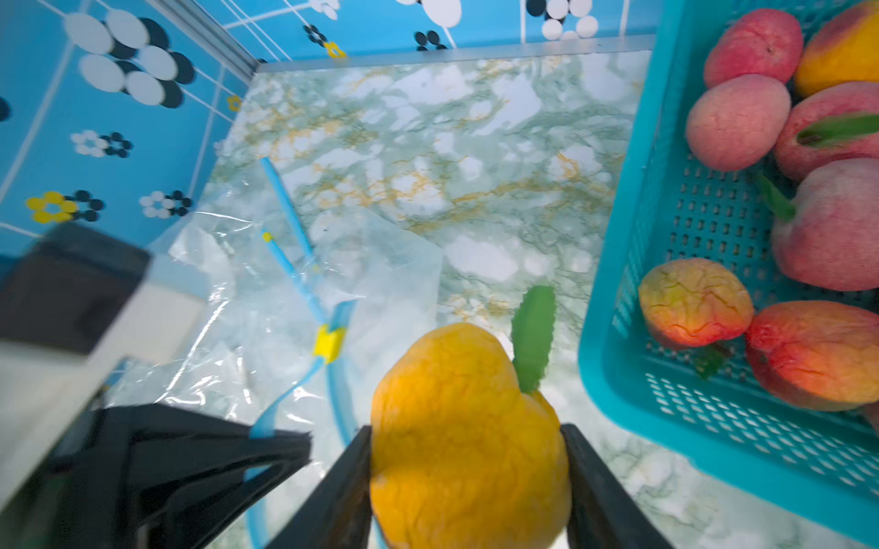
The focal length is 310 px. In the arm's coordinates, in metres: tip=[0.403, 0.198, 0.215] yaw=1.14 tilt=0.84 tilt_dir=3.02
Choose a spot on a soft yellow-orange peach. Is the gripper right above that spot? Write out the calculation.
Soft yellow-orange peach: at (457, 380)
Going straight down, the gripper lands at: (458, 443)
Gap right in the image ~ 0.006 m
Gap up in the image ~ 0.017 m
Image right, in the arm's axes = (cos(yaw), sin(yaw)) = (cos(1.14), sin(1.14)) = (0.418, 0.909)
Image up, in the arm's axes = (-sin(yaw), cos(yaw)) = (-0.909, 0.418)
Move = gap right * image right + gap up * image up = 0.006 * (0.418, 0.909) + 0.017 * (-0.909, 0.418) = (-0.013, 0.013) m
New position = tip + move = (0.403, 0.198) + (-0.013, 0.013) = (0.390, 0.211) m
Distance to move = sqrt((-0.013)**2 + 0.013**2) = 0.018 m
Lined up (within 0.02 m)? 0.018 < 0.02, so yes
